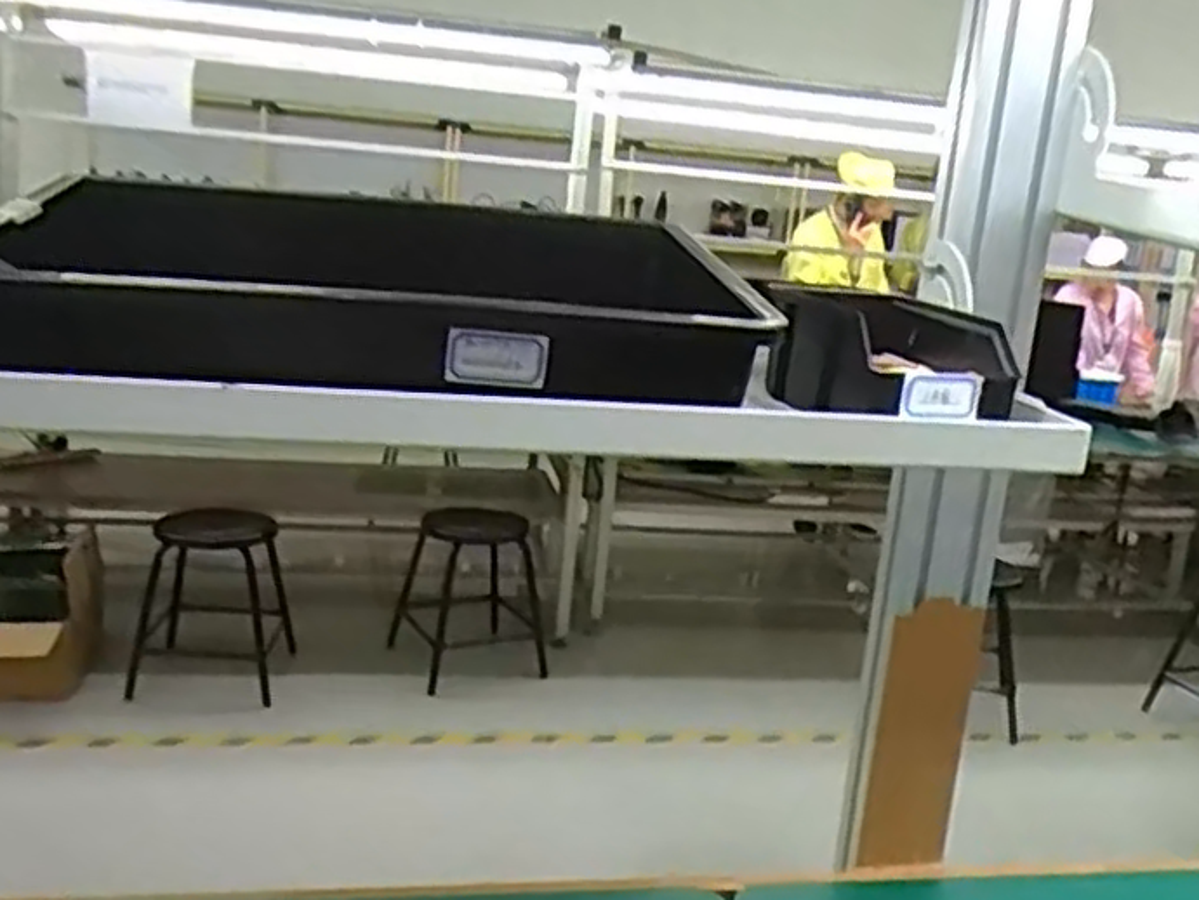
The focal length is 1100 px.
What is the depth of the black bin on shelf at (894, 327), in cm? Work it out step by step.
Endpoints: (770, 358), (1021, 377)
Actual size ≈ 16.5 cm
Size in pixels = √((1021 − 770)² + (377 − 358)²) = 252 px
Depth = focal length × actual size ÷ size in pixels = 1100 × 16.5 ÷ 252 = 72.0 cm
